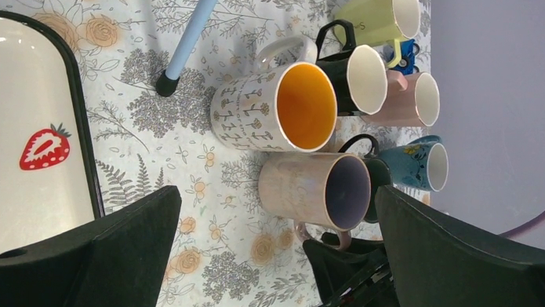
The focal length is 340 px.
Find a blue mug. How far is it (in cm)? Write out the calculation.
Location: (416, 161)
Edge pixels: (408, 144), (424, 190)
Span in pixels = sqrt((424 - 408)^2 + (190 - 144)^2) = 49 px
True span: about 8.1 cm
Depth = focal length * true span / span in pixels = 340 * 8.1 / 49 = 56.2 cm
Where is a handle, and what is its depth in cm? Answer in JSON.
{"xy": [286, 43], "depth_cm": 37.4}
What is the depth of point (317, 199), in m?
0.355
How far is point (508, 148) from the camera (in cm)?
71.8
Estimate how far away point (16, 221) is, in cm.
26.6
